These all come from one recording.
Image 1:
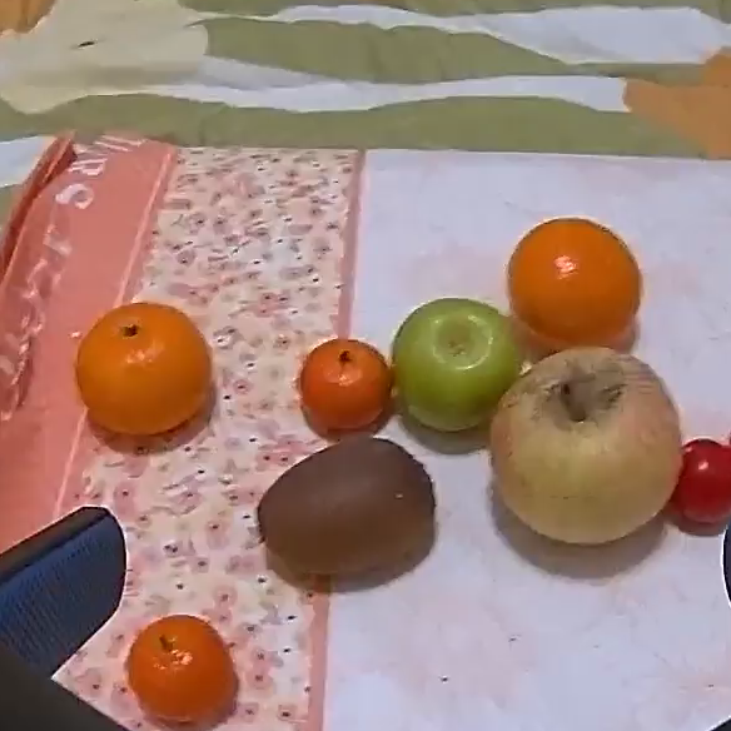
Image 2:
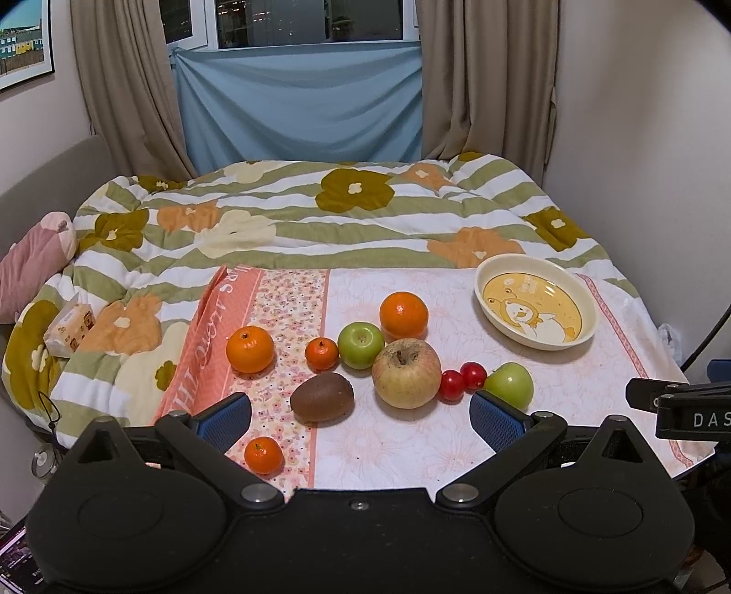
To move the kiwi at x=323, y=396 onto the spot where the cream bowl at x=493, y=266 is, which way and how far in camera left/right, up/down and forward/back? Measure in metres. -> 0.248 m right; 0.160 m up; 0.170 m forward
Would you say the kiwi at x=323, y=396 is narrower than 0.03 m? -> nope
